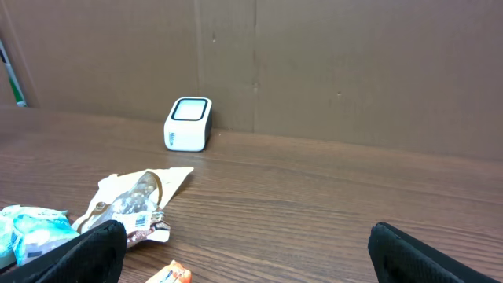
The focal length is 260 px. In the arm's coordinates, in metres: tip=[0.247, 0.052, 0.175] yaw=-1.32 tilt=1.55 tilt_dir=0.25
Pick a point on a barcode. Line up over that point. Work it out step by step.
Barcode: at (142, 218)
Going straight down, the gripper lands: below the image
Gap right in the image ~ -0.131 m
Gap up in the image ~ 0.171 m
Image right, in the arm's axes = (cos(yaw), sin(yaw)) = (cos(-1.32), sin(-1.32)) = (0.248, -0.969)
Image up, in the arm's axes = (-sin(yaw), cos(yaw)) = (0.969, 0.248)
Move = gap right * image right + gap up * image up = -0.131 * (0.248, -0.969) + 0.171 * (0.969, 0.248) = (0.133, 0.169) m
Goal = tip + move = (0.247, 0.052) + (0.133, 0.169) = (0.380, 0.221) m
Length of the move = sqrt(0.133**2 + 0.169**2) = 0.215 m
Lined up before the move (within 0.02 m)? 0.215 >= 0.02, so no
